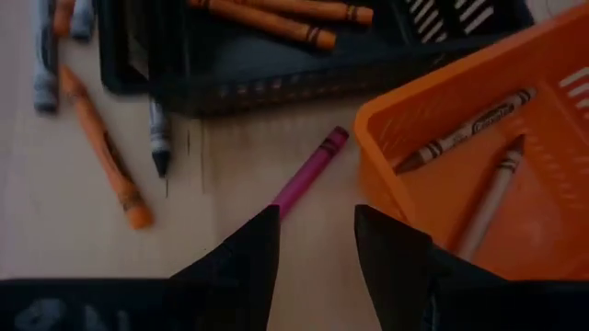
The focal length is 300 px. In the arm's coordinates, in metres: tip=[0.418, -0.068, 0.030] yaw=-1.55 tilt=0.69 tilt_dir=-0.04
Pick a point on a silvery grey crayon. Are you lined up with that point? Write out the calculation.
Silvery grey crayon: pixel (46, 96)
Spot straight below the gripper: (315, 231)
Offset right in the picture ~ -0.129 m
Offset up in the picture ~ 0.061 m
Picture right, in the arm's axes = (cos(yaw), sin(yaw)) = (cos(-1.55), sin(-1.55)) = (0.021, -1.000)
Picture up, in the arm's axes = (-sin(yaw), cos(yaw)) = (1.000, 0.021)
Move = offset right * picture right + offset up * picture up = -0.129 * (0.021, -1.000) + 0.061 * (1.000, 0.021) = (0.058, 0.130) m
Goal = tip + move = (0.418, -0.068) + (0.058, 0.130) = (0.476, 0.062) m
Distance to move = sqrt(0.058**2 + 0.130**2) = 0.142 m
Lined up (within 0.02 m)? 0.142 >= 0.02, so no
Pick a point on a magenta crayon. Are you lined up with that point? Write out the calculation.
Magenta crayon: pixel (328, 150)
Spot straight below the gripper: (315, 231)
Offset right in the picture ~ 0.007 m
Offset up in the picture ~ 0.039 m
Picture right, in the arm's axes = (cos(yaw), sin(yaw)) = (cos(-1.55), sin(-1.55)) = (0.021, -1.000)
Picture up, in the arm's axes = (-sin(yaw), cos(yaw)) = (1.000, 0.021)
Move = offset right * picture right + offset up * picture up = 0.007 * (0.021, -1.000) + 0.039 * (1.000, 0.021) = (0.039, -0.006) m
Goal = tip + move = (0.418, -0.068) + (0.039, -0.006) = (0.457, -0.074) m
Distance to move = sqrt(0.039**2 + (-0.006)**2) = 0.039 m
Lined up (within 0.02 m)? 0.039 >= 0.02, so no
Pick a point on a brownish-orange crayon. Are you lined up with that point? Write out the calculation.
Brownish-orange crayon: pixel (132, 201)
Spot straight below the gripper: (315, 231)
Offset right in the picture ~ -0.082 m
Offset up in the picture ~ 0.012 m
Picture right, in the arm's axes = (cos(yaw), sin(yaw)) = (cos(-1.55), sin(-1.55)) = (0.021, -1.000)
Picture up, in the arm's axes = (-sin(yaw), cos(yaw)) = (1.000, 0.021)
Move = offset right * picture right + offset up * picture up = -0.082 * (0.021, -1.000) + 0.012 * (1.000, 0.021) = (0.010, 0.082) m
Goal = tip + move = (0.418, -0.068) + (0.010, 0.082) = (0.428, 0.014) m
Distance to move = sqrt(0.010**2 + 0.082**2) = 0.083 m
Lined up (within 0.02 m)? 0.083 >= 0.02, so no
